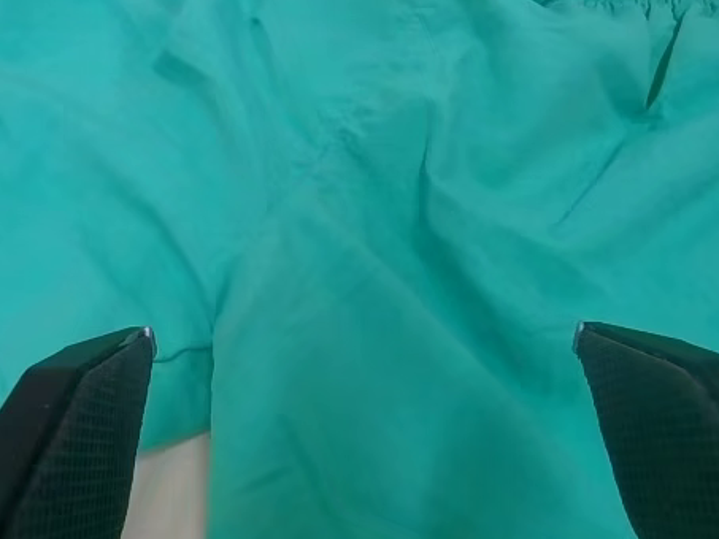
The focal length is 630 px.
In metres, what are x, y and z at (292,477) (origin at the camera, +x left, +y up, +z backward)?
(0.017, -0.054, -0.160)

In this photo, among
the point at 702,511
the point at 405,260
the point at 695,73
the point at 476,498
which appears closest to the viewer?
the point at 702,511

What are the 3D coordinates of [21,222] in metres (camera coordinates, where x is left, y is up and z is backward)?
(0.116, 0.016, -0.208)

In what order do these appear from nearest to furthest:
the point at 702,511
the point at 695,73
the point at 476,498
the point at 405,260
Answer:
the point at 702,511, the point at 476,498, the point at 405,260, the point at 695,73

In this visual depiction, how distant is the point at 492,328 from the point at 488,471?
0.043 meters

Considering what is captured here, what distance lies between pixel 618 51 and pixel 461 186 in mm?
98

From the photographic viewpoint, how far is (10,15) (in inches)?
10.81

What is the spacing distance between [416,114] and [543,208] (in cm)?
5.7

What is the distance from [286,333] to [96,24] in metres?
0.182

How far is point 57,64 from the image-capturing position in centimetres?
25.4

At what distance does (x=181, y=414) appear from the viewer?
174mm

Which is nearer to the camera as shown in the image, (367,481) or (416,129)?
(367,481)

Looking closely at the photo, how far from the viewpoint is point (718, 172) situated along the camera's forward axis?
220 mm

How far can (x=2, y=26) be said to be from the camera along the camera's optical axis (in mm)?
270

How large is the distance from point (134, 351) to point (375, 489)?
0.285ft

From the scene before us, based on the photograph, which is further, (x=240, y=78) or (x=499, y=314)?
(x=240, y=78)

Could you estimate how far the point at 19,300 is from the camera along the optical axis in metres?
0.190

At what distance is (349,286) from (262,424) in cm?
4.8

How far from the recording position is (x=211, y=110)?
233 millimetres

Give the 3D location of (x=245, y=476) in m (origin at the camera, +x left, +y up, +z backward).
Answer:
(0.030, -0.054, -0.160)

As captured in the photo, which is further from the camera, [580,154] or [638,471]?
[580,154]

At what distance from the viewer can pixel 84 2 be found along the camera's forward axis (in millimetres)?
279

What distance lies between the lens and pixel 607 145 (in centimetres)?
22.7
